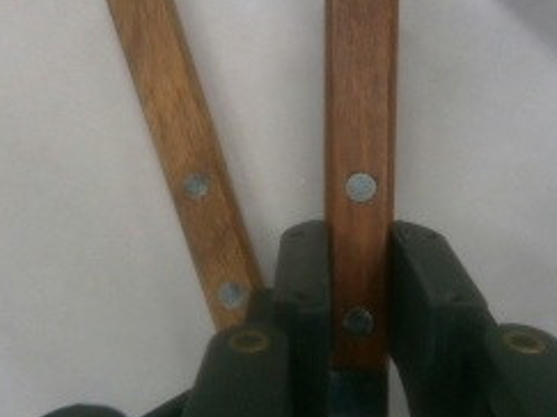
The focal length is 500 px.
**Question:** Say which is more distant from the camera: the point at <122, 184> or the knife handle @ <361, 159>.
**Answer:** The point at <122, 184>.

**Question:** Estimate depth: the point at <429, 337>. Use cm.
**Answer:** 6.8cm.

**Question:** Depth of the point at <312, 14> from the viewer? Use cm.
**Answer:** 13.5cm.

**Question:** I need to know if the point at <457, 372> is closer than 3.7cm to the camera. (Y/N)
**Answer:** N.

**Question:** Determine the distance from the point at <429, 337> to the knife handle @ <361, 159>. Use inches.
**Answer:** 1.2in.

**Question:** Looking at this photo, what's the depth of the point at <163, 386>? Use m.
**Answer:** 0.124m.

